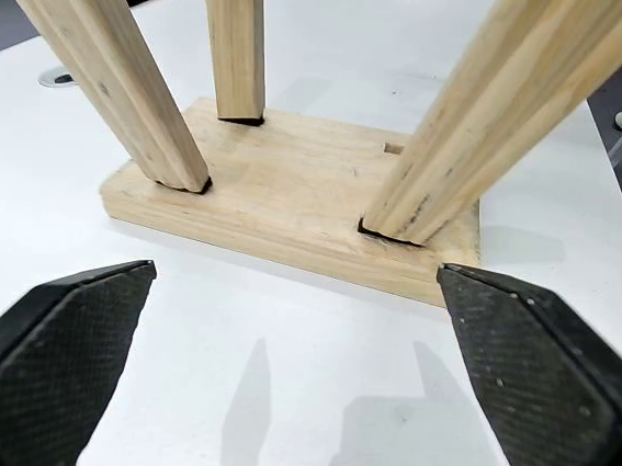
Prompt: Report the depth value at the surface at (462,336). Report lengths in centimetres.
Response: about 9 cm

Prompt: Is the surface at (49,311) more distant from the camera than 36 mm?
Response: yes

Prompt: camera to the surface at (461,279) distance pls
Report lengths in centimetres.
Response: about 10 cm

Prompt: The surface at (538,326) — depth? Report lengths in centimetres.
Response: about 6 cm

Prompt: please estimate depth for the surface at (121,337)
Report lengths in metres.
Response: about 0.08 m

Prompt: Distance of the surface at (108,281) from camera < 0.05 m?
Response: no

